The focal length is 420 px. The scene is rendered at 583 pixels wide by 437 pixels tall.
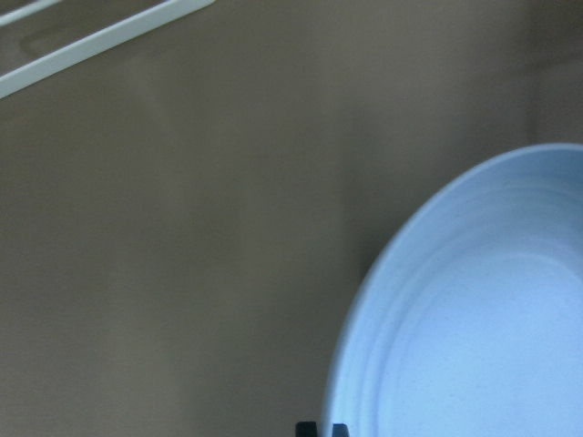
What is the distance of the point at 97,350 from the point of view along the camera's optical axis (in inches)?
10.25

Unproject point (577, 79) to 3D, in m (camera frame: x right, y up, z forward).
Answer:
(0.247, 0.122, 0.365)

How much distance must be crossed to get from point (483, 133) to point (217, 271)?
0.235m

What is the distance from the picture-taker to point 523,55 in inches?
13.70

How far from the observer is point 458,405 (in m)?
0.203

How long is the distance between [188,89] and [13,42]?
102mm

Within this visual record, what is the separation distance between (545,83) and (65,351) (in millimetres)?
413

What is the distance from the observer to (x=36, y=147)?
250 mm

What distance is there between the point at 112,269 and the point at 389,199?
0.644ft

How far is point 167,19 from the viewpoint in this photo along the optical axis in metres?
0.268

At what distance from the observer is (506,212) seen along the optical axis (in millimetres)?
208

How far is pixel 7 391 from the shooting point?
247mm

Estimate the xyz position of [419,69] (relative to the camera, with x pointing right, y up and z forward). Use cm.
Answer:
(9.6, 11.4, 32.0)

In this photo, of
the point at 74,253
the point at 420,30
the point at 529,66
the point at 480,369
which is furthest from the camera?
the point at 529,66

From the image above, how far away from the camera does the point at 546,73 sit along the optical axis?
35.5 cm

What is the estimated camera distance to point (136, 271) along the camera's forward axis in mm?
266

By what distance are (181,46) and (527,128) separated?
0.280 meters

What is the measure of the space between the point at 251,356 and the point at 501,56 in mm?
303

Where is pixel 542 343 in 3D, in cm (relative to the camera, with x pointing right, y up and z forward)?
(12.9, -6.3, 21.7)

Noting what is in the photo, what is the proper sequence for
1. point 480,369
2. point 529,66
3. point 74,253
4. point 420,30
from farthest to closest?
point 529,66 → point 420,30 → point 74,253 → point 480,369

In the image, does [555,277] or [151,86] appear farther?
[151,86]

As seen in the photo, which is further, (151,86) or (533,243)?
(151,86)

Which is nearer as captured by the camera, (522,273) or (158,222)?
(522,273)
